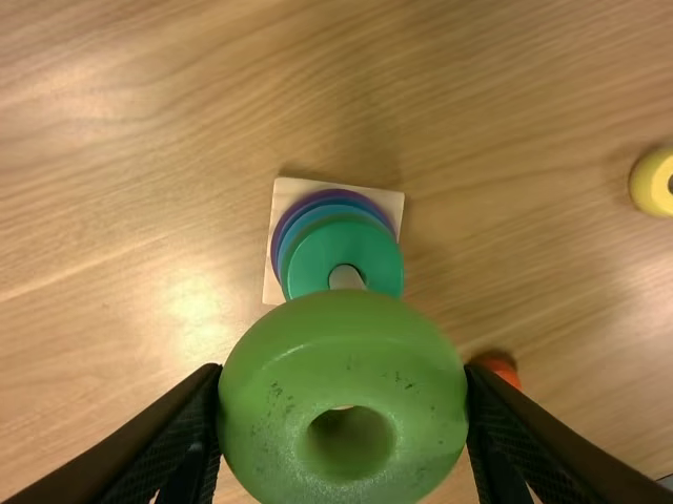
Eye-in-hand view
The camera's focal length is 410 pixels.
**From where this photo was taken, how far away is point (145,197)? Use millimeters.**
267 mm

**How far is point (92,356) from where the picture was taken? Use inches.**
11.1 in

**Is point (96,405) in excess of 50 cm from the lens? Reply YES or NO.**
NO

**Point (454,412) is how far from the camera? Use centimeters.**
8.3 cm

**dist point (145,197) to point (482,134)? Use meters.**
0.230 m

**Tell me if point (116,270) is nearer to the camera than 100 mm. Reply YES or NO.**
NO

